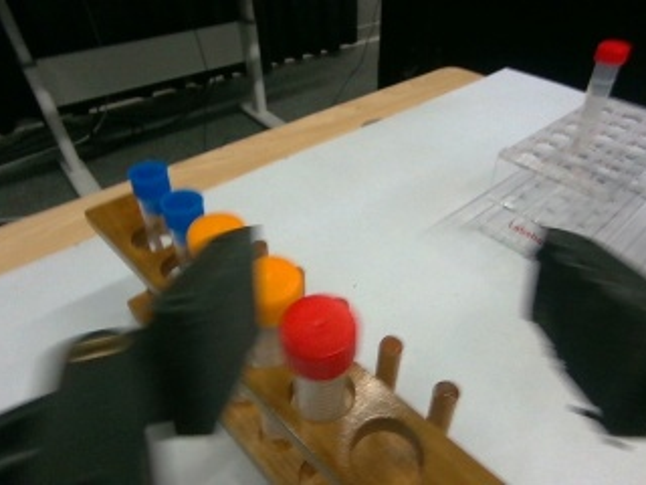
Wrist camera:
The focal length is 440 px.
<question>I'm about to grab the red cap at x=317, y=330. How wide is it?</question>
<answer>0.020 meters</answer>
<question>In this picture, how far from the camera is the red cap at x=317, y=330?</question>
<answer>0.117 meters</answer>
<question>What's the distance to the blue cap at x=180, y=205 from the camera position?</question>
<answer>0.174 meters</answer>
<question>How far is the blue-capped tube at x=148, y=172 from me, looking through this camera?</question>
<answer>0.190 meters</answer>
